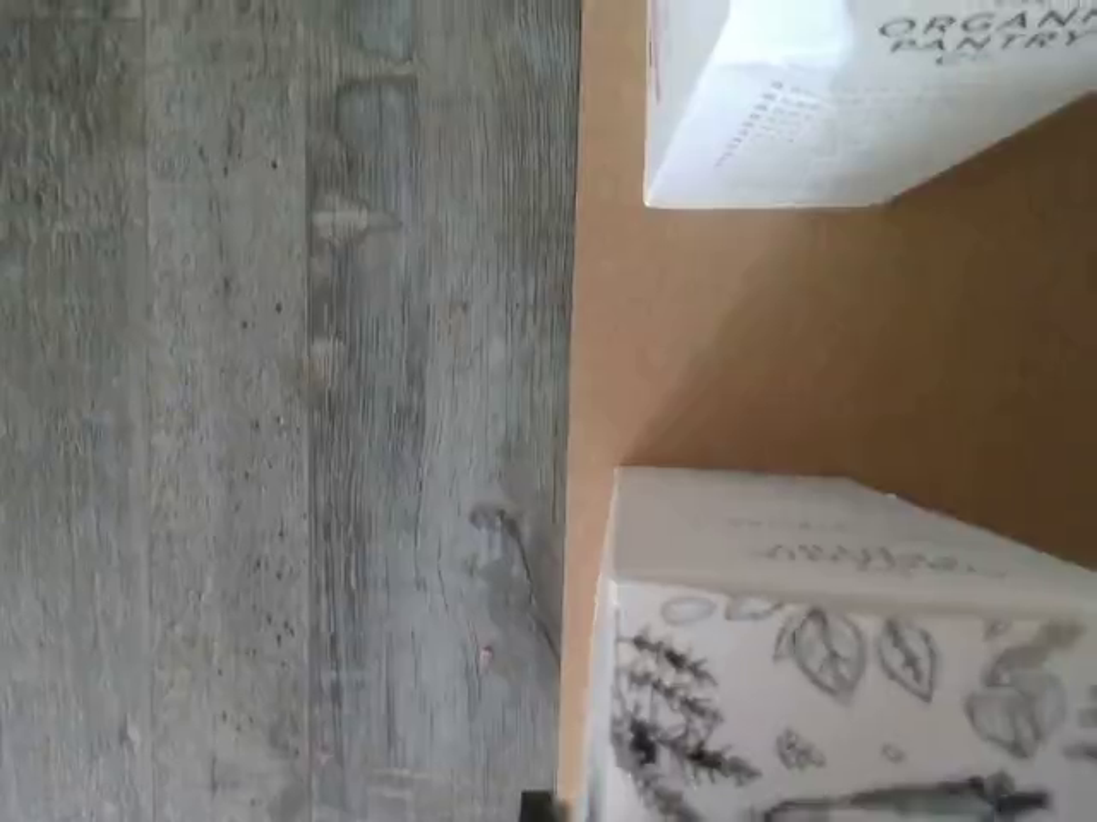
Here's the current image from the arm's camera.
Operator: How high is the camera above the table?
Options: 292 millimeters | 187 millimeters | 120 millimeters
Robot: 292 millimeters
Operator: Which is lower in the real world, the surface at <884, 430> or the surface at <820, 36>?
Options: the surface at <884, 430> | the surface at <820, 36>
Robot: the surface at <884, 430>
